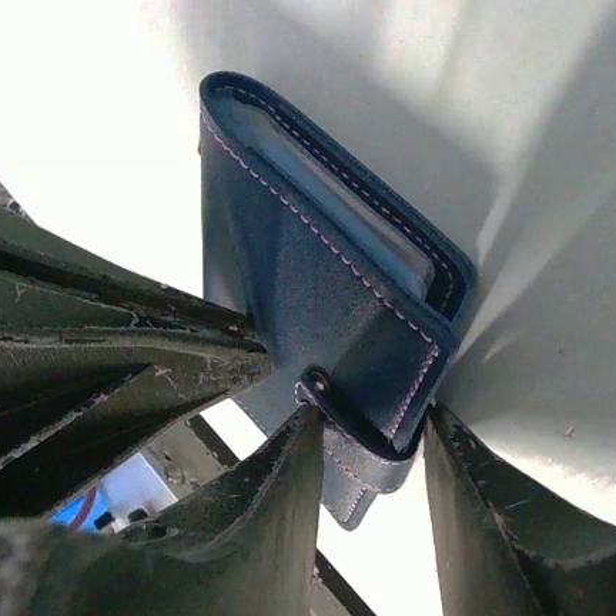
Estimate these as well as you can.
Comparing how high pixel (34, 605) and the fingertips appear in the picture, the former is lower.
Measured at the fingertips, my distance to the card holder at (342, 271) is 4 centimeters.
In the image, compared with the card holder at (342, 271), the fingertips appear lower.
